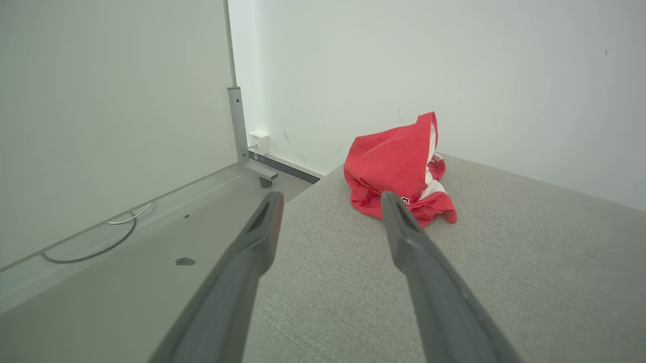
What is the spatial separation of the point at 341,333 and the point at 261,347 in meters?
0.070

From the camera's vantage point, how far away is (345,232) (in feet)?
1.010

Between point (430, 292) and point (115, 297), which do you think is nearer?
point (430, 292)

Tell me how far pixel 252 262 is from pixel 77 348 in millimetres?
629

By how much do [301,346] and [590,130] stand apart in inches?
29.22

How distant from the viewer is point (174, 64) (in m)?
0.669

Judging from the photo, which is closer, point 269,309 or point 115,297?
point 269,309

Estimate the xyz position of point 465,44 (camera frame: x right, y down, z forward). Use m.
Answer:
(0.345, -0.360, 0.574)

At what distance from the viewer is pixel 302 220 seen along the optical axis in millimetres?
325

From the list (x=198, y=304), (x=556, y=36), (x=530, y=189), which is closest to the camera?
(x=198, y=304)

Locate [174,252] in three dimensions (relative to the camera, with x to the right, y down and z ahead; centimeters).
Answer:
(-40.5, 16.4, 65.3)

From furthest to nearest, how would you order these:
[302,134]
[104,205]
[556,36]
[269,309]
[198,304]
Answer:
[302,134]
[104,205]
[556,36]
[269,309]
[198,304]

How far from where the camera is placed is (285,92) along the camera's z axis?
91.2 cm

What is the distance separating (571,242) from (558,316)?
0.118 m

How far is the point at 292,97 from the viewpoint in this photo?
904mm

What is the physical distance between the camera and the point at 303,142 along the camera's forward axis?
3.173ft

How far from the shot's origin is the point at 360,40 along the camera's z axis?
697 mm

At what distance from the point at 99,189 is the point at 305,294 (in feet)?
2.271

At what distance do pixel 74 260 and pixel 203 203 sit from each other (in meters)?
0.371

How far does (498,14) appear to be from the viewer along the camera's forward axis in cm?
51.9

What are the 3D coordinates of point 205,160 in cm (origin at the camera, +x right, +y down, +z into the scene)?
(-41.2, -11.1, 84.6)

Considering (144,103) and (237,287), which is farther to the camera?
(144,103)

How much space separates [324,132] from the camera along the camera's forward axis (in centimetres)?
89.3
